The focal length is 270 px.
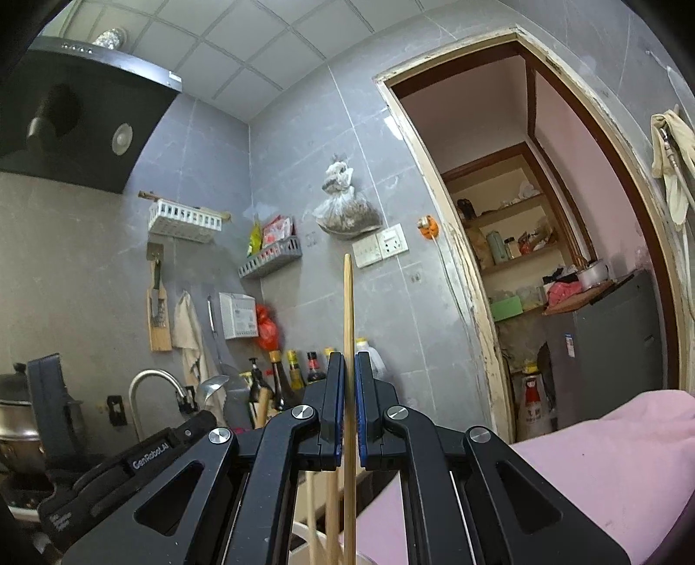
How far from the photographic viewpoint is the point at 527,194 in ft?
5.174

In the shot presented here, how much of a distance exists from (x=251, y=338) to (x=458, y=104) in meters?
1.922

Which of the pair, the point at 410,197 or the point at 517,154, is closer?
the point at 410,197

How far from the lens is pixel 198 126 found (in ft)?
3.177

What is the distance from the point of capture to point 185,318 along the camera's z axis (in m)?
0.710

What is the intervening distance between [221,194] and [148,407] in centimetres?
88.2

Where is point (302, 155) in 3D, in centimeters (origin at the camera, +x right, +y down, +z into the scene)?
(-17.8, -56.7, 102.0)

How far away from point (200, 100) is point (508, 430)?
1919 millimetres

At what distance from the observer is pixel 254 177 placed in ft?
3.899

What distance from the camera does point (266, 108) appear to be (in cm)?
122.7

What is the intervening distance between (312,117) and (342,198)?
559mm

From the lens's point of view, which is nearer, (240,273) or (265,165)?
(240,273)

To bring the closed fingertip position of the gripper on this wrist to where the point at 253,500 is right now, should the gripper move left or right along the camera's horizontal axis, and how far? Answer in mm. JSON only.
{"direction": "left", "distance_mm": 22}

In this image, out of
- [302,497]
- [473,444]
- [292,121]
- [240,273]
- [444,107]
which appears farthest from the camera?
[444,107]

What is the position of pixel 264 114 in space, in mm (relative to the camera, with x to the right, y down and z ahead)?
(-457, -996, 1229)

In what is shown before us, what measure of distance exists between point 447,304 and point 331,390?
2.150ft

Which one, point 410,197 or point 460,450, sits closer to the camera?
point 460,450

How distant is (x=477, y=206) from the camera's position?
1.870 meters

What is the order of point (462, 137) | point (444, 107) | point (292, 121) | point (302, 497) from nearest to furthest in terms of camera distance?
point (302, 497)
point (292, 121)
point (444, 107)
point (462, 137)

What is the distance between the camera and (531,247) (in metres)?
1.588

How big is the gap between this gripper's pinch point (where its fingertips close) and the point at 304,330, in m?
0.825

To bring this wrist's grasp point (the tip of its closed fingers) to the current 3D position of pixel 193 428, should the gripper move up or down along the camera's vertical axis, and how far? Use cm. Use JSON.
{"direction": "down", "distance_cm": 6.8}

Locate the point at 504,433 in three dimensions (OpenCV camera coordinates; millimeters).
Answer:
(439, 393, 560)

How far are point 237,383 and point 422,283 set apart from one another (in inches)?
26.58

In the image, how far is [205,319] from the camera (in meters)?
0.804

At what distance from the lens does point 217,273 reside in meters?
0.904

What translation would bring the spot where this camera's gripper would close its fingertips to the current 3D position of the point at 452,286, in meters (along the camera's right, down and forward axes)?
(0.290, -0.046, 0.552)
